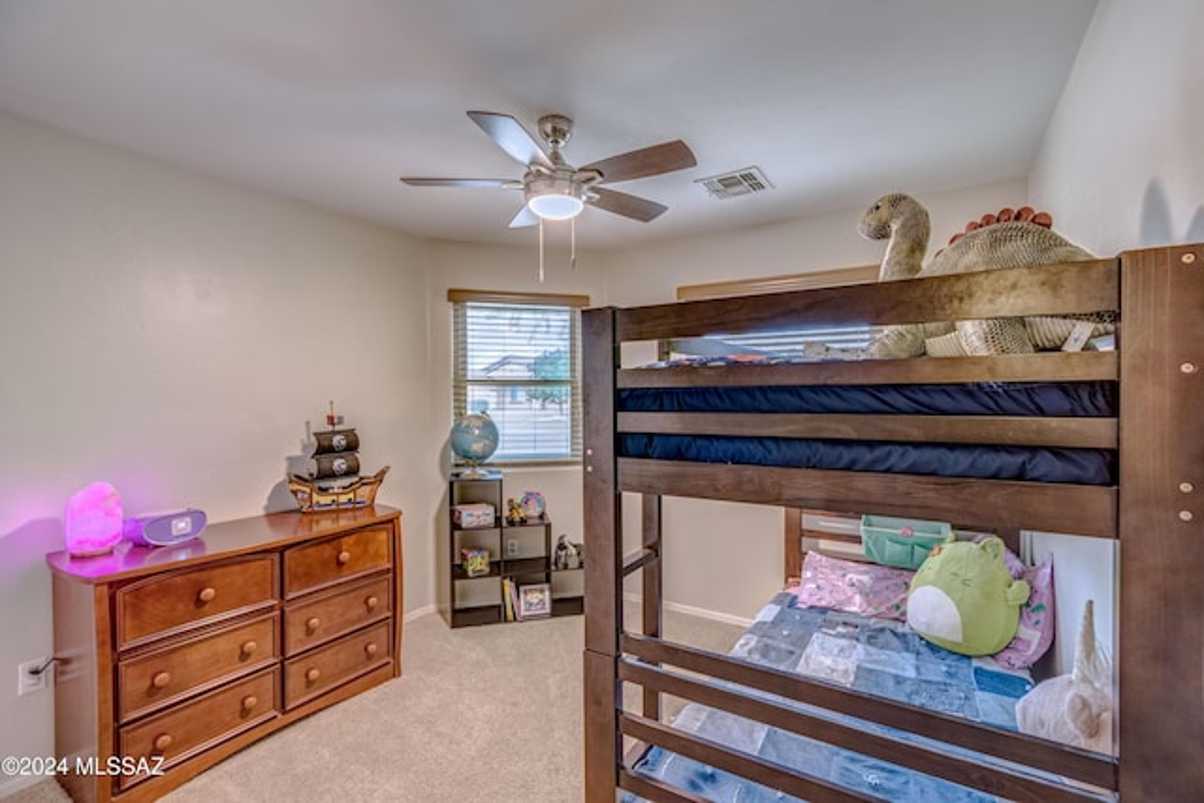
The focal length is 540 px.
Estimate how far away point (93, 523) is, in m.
2.070
